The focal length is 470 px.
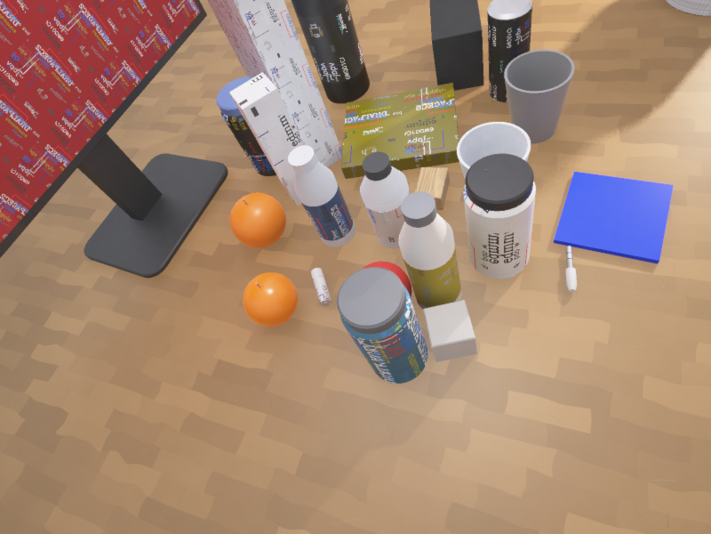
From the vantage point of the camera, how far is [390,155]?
64.4cm

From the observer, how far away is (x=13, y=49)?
515mm

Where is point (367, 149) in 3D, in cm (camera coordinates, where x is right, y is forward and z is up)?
(1.7, 66.2, 16.8)

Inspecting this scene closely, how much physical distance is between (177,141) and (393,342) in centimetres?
62.4

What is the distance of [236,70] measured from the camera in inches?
35.50

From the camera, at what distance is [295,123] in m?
0.62

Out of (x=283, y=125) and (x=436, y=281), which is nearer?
(x=436, y=281)

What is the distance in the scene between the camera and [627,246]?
1.657 ft

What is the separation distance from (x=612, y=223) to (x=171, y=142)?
71.3 cm

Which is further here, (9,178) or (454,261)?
(9,178)

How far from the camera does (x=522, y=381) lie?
46.7 cm

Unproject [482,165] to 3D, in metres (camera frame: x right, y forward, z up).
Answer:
(0.120, 0.442, 0.096)

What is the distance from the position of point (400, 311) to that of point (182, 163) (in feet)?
1.81

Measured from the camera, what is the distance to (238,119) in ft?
2.04

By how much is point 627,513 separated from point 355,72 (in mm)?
653

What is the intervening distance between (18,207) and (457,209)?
0.54 m

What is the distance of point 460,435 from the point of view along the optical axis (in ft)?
1.49

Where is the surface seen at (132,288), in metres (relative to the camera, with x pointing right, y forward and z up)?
(-0.321, 0.671, -0.031)

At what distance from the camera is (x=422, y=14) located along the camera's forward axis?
84.0 cm

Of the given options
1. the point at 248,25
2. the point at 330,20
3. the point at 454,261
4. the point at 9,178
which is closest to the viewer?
the point at 454,261

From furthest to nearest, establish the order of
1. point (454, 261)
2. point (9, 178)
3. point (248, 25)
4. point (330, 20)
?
point (330, 20) → point (9, 178) → point (248, 25) → point (454, 261)

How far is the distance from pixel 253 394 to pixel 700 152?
59.6 cm
